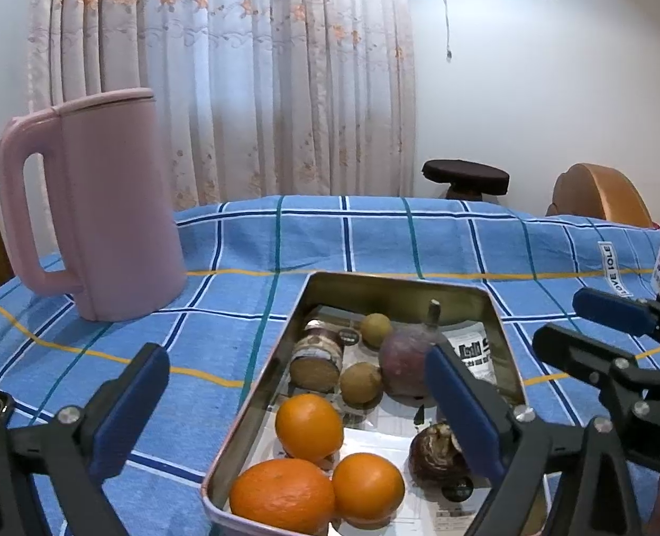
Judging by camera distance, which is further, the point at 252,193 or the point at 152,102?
the point at 252,193

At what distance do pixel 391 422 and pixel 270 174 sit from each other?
4.012ft

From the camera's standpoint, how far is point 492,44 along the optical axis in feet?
5.857

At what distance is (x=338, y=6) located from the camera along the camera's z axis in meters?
1.273

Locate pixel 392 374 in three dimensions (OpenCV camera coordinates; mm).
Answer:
(40, 67, 194)

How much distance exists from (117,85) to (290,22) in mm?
781

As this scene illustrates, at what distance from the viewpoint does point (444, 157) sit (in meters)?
2.354

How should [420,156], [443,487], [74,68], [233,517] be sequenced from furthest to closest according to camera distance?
[420,156], [74,68], [443,487], [233,517]

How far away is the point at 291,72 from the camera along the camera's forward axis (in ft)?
3.780

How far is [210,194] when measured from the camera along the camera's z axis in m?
1.060

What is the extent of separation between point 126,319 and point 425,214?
349 mm

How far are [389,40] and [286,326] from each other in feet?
7.339

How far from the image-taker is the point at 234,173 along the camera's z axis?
1.140 meters

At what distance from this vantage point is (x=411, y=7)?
1.877 metres

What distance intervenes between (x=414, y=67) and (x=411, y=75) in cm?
8.1

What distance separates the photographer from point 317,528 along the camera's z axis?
0.349 ft

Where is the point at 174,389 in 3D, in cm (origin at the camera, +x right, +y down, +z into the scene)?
(-10.5, 8.6, 19.4)

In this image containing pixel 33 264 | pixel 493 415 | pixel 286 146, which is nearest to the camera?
pixel 493 415

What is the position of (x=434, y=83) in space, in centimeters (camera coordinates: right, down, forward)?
(84.8, -140.8, 212.9)

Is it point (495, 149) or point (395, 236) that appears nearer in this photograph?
point (395, 236)

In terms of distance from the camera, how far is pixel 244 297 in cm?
30.8

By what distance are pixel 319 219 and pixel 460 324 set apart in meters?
0.199

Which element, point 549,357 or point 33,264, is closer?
point 549,357
